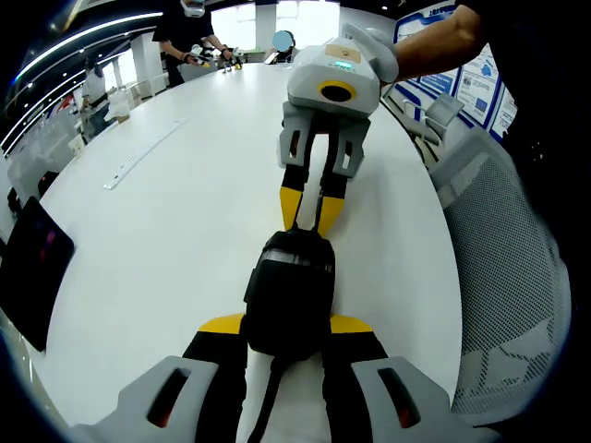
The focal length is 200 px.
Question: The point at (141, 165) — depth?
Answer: Approx. 30.0 centimetres

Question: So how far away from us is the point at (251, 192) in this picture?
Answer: Approx. 25.4 centimetres

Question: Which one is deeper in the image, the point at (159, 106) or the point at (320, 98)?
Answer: The point at (159, 106)

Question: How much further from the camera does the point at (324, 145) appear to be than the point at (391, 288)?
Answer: Approx. 15.7 centimetres

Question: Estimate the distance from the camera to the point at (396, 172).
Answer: Approx. 30.5 centimetres

